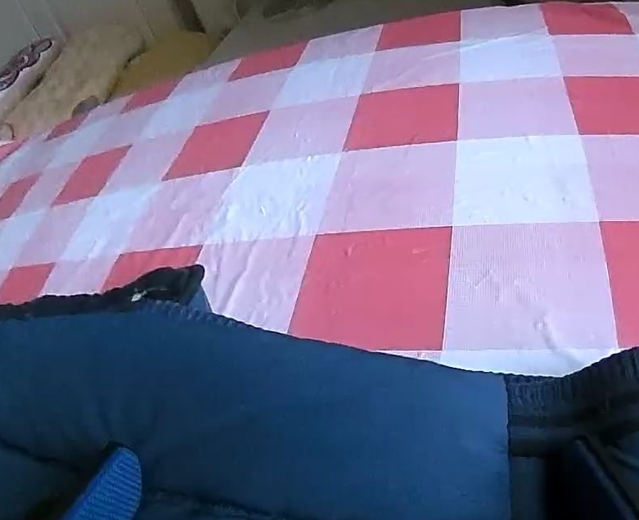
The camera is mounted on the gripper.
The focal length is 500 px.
Q1. How far back from the point seen at (611, 391) is the point seen at (514, 191) along the optical axis, in mm?
A1. 86

Q2. Could you work out the distance between the point seen at (514, 191) and the point seen at (219, 501), in mm?
A2. 155

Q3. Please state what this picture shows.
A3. The picture shows a dark blue fabric item in front of a surface with a red, pink and white checked covering.

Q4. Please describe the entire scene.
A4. A checked covering in red, pink and white spreads across most of the view. A dark blue fabric item with a brighter blue strip occupies the foreground. Soft-looking beige and yellowish items are visible in the upper left, near a pale wall.

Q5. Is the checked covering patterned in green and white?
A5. No, it is red, pink and white.

Q6. Estimate the distance from the camera to the point seen at (219, 501). Report lengths in mm.
A6. 105

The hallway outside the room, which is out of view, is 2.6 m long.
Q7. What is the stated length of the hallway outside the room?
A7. The hallway is stated to be 2.6 m long.

